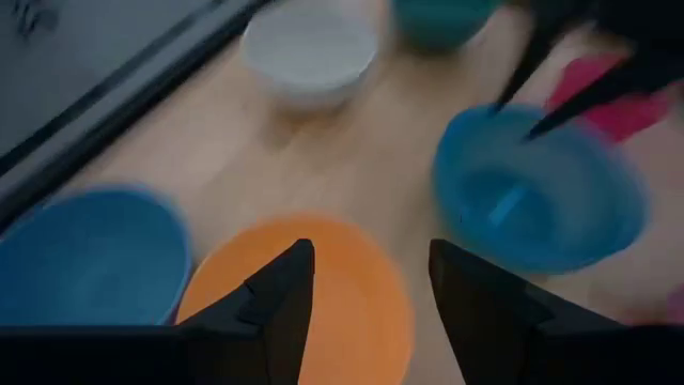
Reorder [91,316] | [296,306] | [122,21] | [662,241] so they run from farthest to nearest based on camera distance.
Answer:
[122,21] → [662,241] → [91,316] → [296,306]

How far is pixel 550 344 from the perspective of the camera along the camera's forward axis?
5.5 cm

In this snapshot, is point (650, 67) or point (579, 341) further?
point (650, 67)

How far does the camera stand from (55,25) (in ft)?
5.194

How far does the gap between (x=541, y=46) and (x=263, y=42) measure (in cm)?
30.0

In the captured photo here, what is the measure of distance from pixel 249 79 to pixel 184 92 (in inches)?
3.27

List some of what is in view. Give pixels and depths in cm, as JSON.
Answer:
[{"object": "orange bowl", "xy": [353, 310], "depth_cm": 31.4}]

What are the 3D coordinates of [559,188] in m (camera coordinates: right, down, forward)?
(0.207, -0.007, 0.331)

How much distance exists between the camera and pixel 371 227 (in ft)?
1.176

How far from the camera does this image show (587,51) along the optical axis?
0.513m

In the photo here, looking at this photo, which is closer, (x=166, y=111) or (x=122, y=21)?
(x=166, y=111)

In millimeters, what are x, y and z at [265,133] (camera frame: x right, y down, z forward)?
(-94, -74, 411)

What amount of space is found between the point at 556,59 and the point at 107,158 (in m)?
0.606

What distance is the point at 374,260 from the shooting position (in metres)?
0.283

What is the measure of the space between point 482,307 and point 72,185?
0.435 m

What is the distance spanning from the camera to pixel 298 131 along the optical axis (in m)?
0.415

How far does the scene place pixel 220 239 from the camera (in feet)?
1.133

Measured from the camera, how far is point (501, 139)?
336 mm
